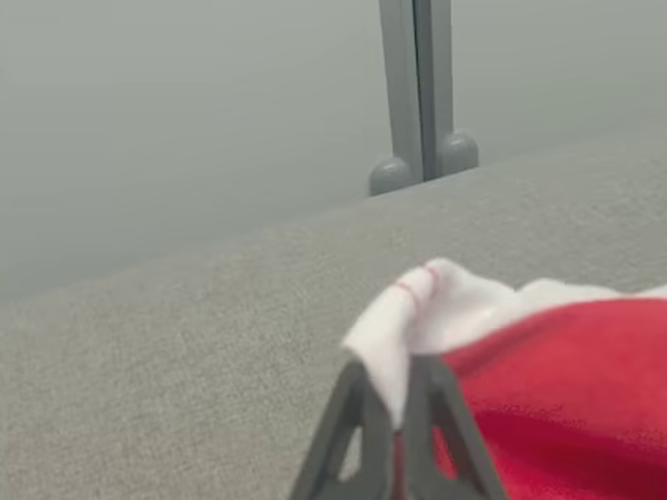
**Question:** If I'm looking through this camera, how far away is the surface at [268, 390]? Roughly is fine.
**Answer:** Roughly 26 cm

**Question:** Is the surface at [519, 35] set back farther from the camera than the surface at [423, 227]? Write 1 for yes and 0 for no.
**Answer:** 1

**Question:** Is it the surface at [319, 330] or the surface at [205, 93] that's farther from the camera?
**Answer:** The surface at [205, 93]

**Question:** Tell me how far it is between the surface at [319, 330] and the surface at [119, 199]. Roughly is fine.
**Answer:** Roughly 39 cm

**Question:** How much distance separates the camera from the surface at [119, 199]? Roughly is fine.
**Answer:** Roughly 63 cm

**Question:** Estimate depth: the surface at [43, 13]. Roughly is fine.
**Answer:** Roughly 55 cm

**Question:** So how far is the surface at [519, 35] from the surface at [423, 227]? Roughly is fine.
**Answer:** Roughly 42 cm

